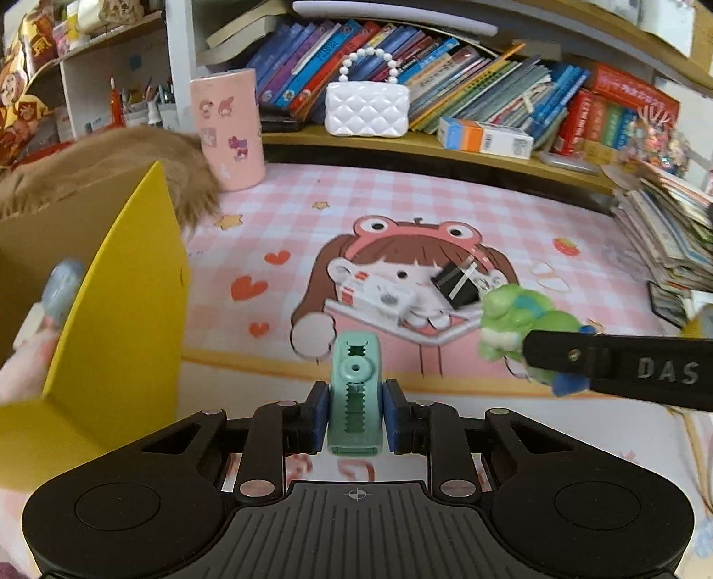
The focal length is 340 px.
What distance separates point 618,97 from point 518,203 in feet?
1.08

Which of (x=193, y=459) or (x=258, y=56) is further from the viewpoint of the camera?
(x=258, y=56)

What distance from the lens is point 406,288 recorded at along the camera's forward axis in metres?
0.27

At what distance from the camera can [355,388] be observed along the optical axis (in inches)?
5.41

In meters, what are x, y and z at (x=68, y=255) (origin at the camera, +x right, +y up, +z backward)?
(-0.268, 0.035, -0.235)

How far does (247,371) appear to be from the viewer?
22.4cm

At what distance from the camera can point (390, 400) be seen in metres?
0.12

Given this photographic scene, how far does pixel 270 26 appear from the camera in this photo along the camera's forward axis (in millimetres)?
416

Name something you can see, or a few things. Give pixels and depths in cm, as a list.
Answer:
- yellow cardboard box [123,320]: 14.5 cm
- mint-green plastic correction-tape dispenser [356,393]: 13.5 cm

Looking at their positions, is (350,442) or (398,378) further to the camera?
(398,378)

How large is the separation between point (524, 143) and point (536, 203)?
0.10 metres

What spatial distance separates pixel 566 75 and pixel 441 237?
40.3 centimetres

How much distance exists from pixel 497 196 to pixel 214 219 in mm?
376

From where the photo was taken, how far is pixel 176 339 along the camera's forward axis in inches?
9.02

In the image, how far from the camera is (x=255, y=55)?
0.47 m

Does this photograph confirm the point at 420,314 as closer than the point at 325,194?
Yes

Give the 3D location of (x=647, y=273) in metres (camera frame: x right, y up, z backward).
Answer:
(0.386, 0.028, -0.335)

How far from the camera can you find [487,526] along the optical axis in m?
0.05
